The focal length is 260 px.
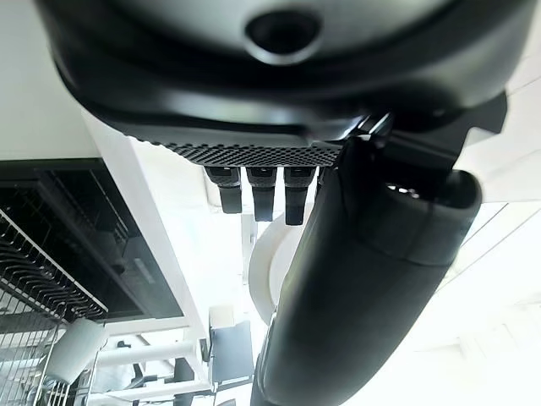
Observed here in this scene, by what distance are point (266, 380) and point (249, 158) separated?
0.08m

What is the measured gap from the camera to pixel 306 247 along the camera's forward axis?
0.217 ft

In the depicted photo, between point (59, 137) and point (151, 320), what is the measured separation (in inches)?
25.46

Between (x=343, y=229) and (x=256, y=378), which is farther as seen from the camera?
(x=256, y=378)

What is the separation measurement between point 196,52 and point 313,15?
2.0 cm

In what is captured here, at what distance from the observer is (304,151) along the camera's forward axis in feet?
0.29

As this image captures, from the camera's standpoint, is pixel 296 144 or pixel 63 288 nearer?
pixel 296 144

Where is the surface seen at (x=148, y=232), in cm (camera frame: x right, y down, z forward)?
(-21.6, 3.0, 41.2)

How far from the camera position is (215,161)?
106 mm

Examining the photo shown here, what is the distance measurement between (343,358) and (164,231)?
403mm

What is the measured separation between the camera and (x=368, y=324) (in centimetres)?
6.0

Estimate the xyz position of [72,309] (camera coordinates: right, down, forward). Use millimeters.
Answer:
(-528, 241, 640)

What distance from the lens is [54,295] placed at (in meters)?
0.58

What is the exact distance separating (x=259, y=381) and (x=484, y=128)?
9.7cm

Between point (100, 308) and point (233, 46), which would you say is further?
point (100, 308)

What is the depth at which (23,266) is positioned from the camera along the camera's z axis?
0.48 metres

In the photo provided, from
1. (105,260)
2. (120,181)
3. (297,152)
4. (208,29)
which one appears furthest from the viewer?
(105,260)

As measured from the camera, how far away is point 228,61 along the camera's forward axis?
4.4cm

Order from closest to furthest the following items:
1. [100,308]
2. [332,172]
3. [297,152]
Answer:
1. [332,172]
2. [297,152]
3. [100,308]

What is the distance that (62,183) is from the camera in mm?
357

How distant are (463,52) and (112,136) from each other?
32.3 centimetres

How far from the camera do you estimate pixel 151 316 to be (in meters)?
0.77

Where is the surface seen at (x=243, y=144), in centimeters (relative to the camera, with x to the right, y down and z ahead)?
(-1.0, -1.7, 6.5)
